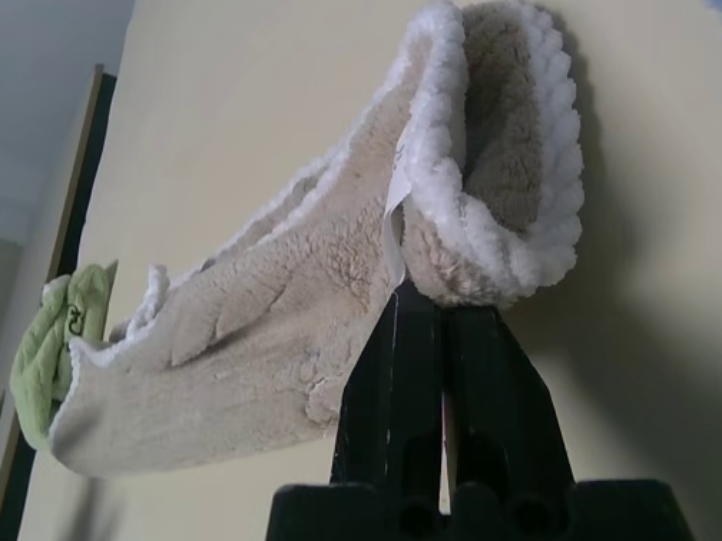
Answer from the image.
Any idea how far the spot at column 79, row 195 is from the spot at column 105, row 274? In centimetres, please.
76.8 centimetres
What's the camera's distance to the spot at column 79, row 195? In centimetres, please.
125.2 centimetres
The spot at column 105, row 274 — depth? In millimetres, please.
592 millimetres
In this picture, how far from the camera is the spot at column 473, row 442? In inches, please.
3.2 inches
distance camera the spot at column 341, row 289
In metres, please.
0.180 metres
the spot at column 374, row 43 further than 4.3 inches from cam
yes
